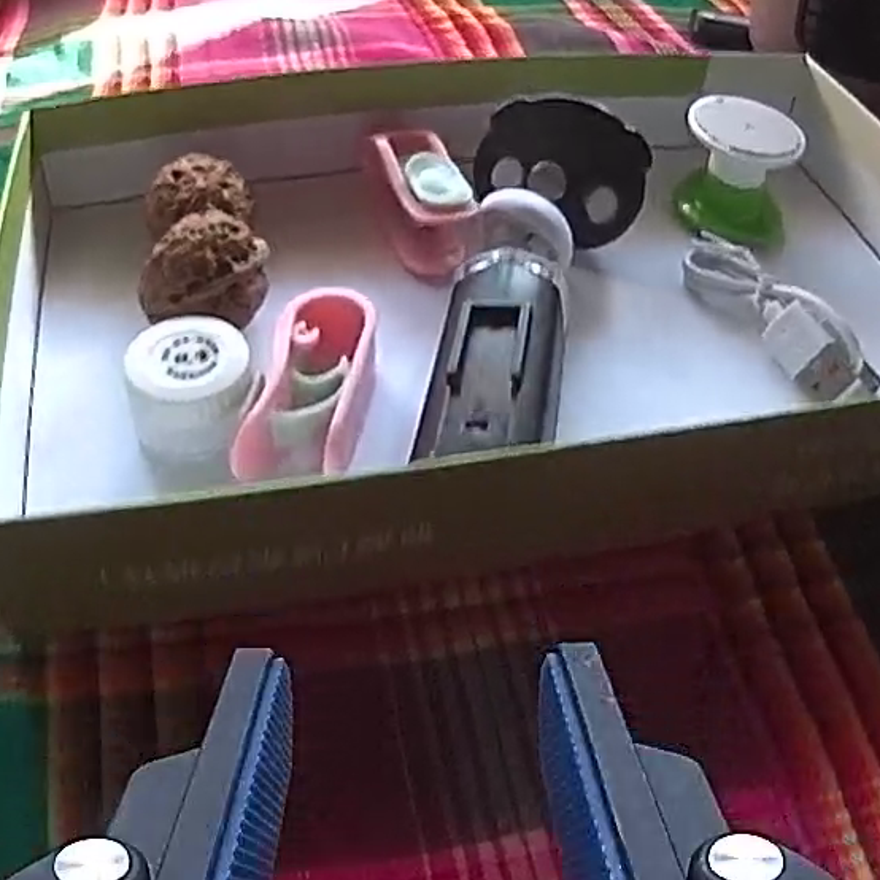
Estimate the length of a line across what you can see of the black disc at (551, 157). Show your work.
Real size: about 4.7 cm
Edge pixels: (488, 122), (640, 208)
Size in the image = sqrt((640 - 488)^2 + (208 - 122)^2) = 175 px
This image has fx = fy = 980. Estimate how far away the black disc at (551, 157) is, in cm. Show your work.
Distance = focal length * real size / size in the image = 980 * 4.7 / 175 = 26.3 cm
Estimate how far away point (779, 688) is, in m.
0.171
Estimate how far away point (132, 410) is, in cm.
21.0
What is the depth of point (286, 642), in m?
0.175
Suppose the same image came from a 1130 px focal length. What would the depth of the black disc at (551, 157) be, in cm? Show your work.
Distance = focal length * real size / size in the image = 1130 * 4.7 / 175 = 30.3 cm
